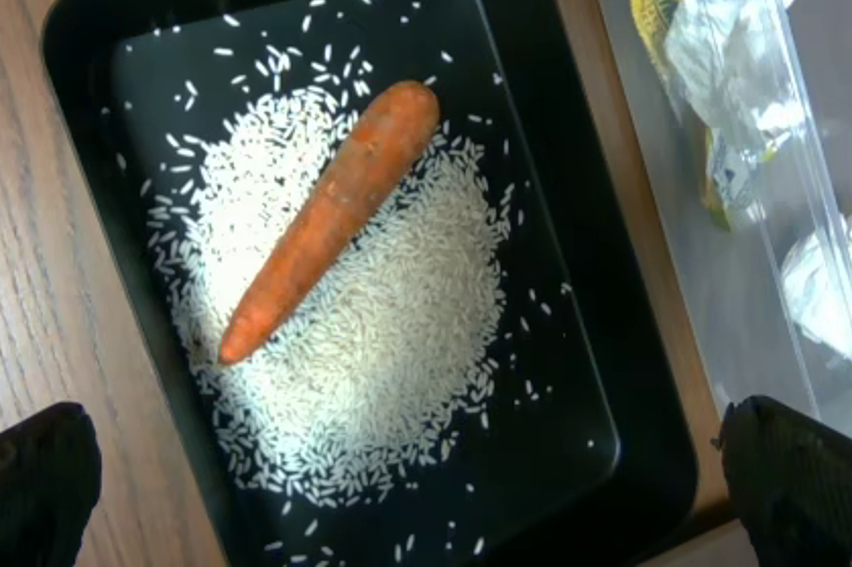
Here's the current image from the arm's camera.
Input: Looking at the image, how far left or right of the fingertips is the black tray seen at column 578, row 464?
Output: Right by 80 mm
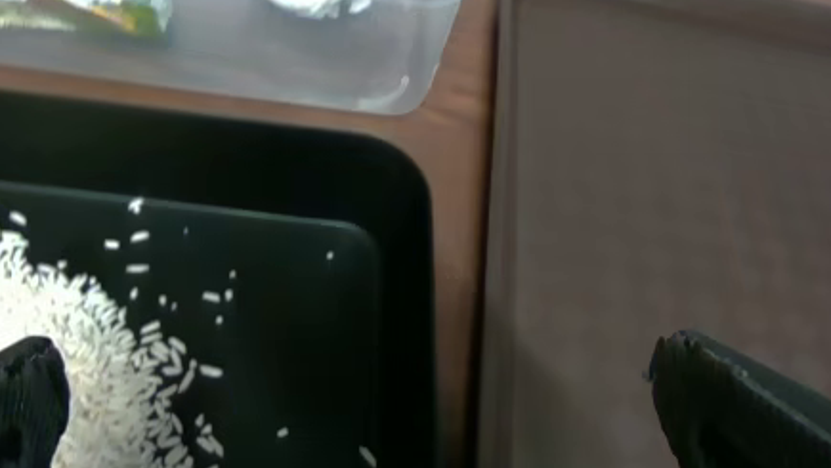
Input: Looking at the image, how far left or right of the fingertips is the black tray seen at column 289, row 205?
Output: Left by 24 mm
